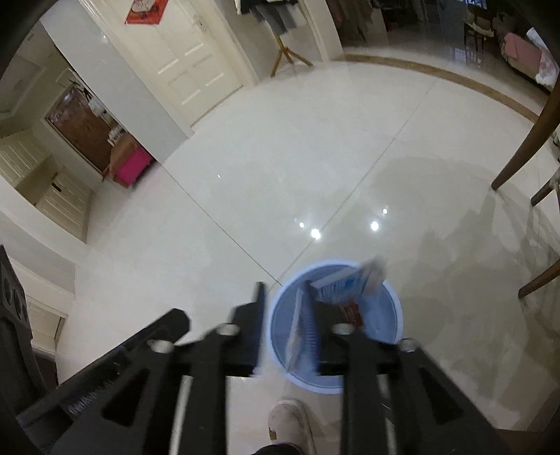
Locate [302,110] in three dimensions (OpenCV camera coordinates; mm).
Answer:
(124, -747, 1145)

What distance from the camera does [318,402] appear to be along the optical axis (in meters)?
0.451

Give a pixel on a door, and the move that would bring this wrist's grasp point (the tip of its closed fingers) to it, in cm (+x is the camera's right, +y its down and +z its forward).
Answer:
(189, 70), offset (-86.0, -155.0, 129.0)

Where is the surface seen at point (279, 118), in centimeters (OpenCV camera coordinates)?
(-2.0, -71.5, 118.8)

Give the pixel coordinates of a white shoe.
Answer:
(290, 423)

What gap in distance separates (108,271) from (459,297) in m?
1.885

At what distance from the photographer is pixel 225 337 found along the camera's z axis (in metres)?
0.080

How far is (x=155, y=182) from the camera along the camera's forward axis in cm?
142.4

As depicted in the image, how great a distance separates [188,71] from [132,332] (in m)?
2.087

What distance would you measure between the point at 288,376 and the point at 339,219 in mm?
527

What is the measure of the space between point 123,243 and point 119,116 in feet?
3.208

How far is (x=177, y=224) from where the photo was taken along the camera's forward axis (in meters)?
1.033

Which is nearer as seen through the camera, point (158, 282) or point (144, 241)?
point (158, 282)

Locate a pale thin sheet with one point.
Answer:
(296, 332)

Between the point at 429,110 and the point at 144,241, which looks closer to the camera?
the point at 429,110

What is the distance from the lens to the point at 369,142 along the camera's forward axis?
832 mm

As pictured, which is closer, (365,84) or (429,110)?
(429,110)

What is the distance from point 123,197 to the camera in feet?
5.387

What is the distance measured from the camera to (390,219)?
0.637 m

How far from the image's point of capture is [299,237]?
2.396ft
